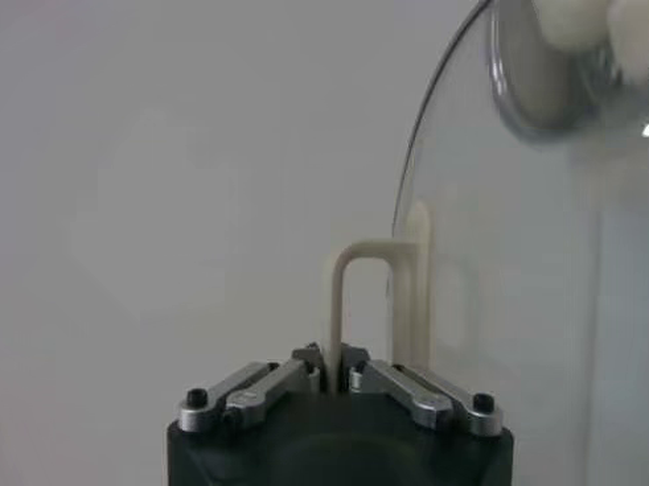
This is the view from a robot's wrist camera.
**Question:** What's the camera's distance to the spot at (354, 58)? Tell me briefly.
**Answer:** Relative to the camera, the spot at (354, 58) sits at a depth of 0.530 metres.

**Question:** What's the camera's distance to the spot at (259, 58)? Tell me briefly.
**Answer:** Relative to the camera, the spot at (259, 58) sits at a depth of 0.528 metres.

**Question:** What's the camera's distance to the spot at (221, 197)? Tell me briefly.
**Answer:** Relative to the camera, the spot at (221, 197) sits at a depth of 0.538 metres.

